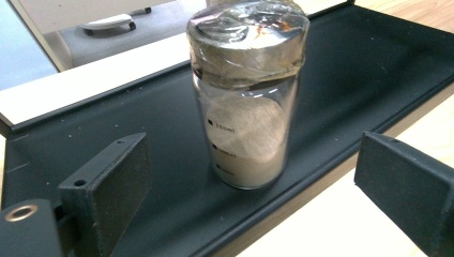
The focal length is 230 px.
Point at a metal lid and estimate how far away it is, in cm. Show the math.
Location: (246, 34)
Opposite edges: (191, 52), (307, 33)
Apparent size = sqrt((307 - 191)**2 + (52 - 33)**2) = 118 px
Real size ~ 5.0 cm
Distance = focal length * real size / apparent size = 230 * 5.0 / 118 = 9.7 cm
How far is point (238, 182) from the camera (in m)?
0.16
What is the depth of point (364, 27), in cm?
31.9
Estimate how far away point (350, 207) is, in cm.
16.3
